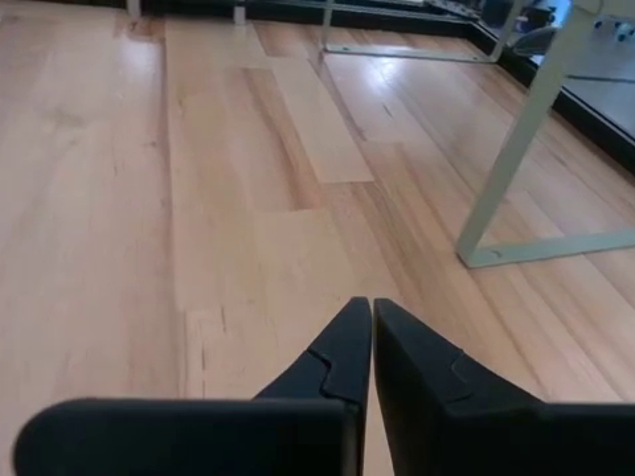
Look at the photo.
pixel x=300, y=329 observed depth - 0.203 m
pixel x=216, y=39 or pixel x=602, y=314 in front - pixel x=602, y=314
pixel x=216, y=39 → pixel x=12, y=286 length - 0.330 m
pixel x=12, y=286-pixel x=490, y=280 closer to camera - pixel x=12, y=286
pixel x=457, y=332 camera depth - 0.214 m
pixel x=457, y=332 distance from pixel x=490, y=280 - 0.049 m
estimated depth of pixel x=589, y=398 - 0.197 m
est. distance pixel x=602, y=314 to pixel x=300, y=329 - 0.177 m
